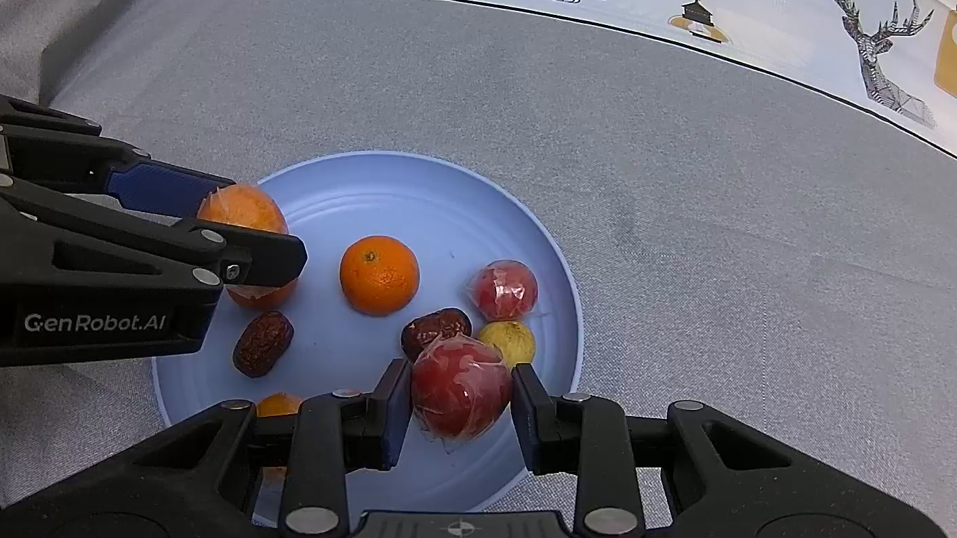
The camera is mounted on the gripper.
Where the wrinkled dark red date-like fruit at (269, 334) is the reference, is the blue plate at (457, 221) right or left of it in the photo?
right
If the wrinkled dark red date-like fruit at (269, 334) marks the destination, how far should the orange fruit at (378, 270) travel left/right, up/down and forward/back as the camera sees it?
left 5.1 centimeters, then down 3.0 centimeters, then back 0.6 centimeters
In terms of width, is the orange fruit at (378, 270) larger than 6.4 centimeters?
no
